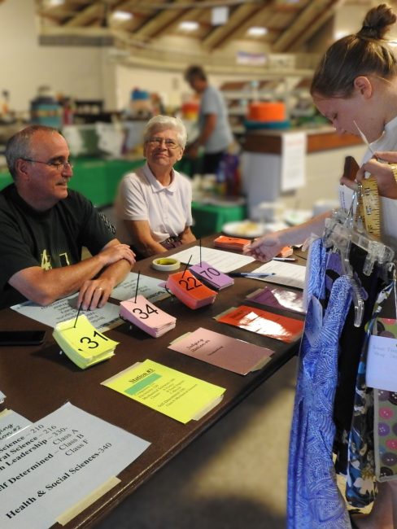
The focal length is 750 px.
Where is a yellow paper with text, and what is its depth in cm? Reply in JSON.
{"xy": [166, 391], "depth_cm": 156.7}
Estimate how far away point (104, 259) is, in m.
2.04
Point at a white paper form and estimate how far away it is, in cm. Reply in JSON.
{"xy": [70, 312], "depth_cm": 188.8}
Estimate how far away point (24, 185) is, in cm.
190.0
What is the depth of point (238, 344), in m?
1.75
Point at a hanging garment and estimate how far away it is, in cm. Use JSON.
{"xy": [316, 411], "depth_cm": 169.2}
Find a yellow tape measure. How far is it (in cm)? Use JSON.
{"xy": [369, 207], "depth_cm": 165.4}
